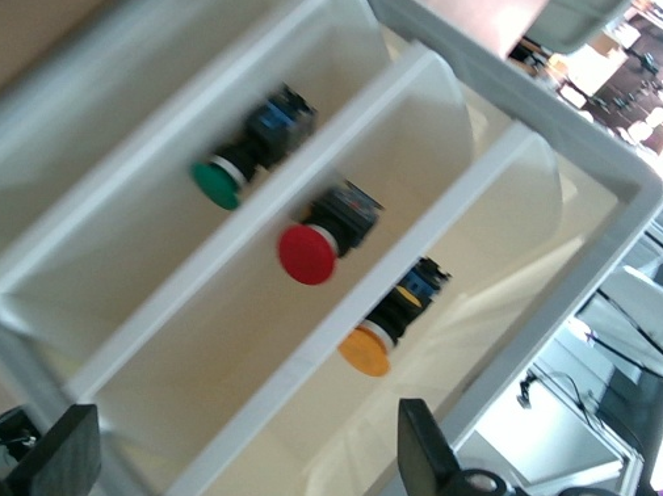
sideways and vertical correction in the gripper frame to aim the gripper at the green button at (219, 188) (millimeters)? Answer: left 30 / up 69
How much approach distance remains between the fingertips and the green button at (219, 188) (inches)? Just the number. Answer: 6.3
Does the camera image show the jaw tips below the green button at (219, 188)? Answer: yes
